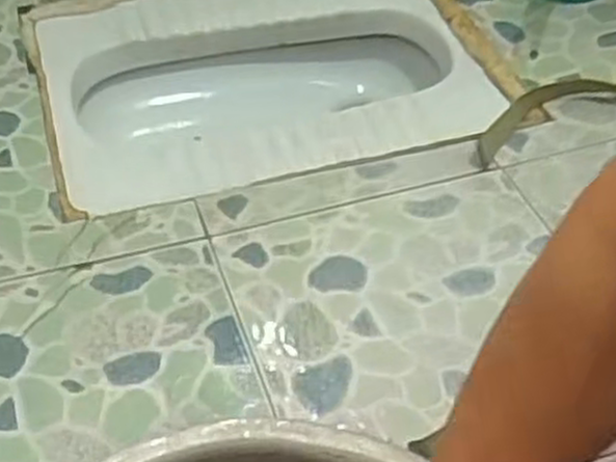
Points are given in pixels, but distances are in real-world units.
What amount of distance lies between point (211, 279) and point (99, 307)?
0.331 feet

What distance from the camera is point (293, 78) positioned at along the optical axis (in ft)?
3.57

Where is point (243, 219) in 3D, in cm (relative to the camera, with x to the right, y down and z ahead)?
(-6.1, -1.1, 78.2)

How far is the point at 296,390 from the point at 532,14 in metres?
0.59

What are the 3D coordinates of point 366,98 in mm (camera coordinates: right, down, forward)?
(76, -176, 1104)

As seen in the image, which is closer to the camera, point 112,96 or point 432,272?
point 432,272

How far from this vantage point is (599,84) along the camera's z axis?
2.958 feet

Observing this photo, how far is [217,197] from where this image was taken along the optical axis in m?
0.80

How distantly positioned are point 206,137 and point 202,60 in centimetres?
19.9

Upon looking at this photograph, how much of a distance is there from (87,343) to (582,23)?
2.257 ft

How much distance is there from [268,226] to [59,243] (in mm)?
195

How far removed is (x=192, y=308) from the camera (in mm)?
706

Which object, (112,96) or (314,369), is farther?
(112,96)

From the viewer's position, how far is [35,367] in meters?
0.66

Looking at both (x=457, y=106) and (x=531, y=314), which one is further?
(x=457, y=106)

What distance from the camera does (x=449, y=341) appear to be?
69.5cm

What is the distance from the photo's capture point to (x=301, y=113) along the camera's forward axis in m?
1.10

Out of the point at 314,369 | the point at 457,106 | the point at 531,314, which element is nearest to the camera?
the point at 531,314

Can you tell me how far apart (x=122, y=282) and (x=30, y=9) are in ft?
1.55

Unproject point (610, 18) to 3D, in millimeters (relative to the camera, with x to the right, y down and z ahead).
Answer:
(353, -251, 1011)

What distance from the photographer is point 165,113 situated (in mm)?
1005

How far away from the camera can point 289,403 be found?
650 millimetres

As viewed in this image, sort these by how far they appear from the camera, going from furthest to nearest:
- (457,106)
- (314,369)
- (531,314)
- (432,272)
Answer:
(457,106)
(432,272)
(314,369)
(531,314)
